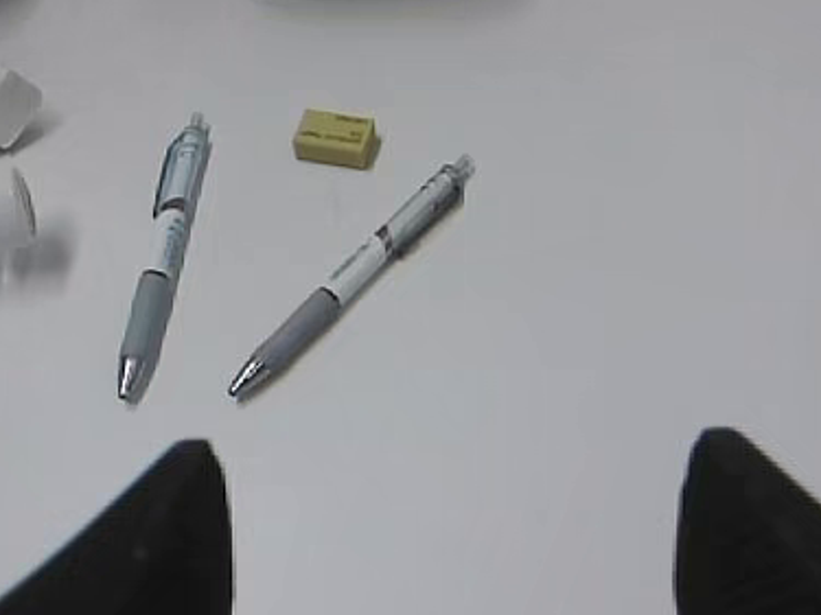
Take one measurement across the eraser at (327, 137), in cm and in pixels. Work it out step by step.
True size ~ 3.5 cm
Edges: (297, 133), (377, 145)
Size in the image = sqrt((377 - 297)**2 + (145 - 133)**2) = 81 px
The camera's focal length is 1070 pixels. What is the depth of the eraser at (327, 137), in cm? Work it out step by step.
Depth = focal length * true size / size in the image = 1070 * 3.5 / 81 = 46.2 cm
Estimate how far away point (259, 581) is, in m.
0.35
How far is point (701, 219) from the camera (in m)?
0.44
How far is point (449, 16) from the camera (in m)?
0.53
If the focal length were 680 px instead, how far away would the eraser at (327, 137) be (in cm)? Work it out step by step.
Depth = focal length * true size / size in the image = 680 * 3.5 / 81 = 29.4 cm
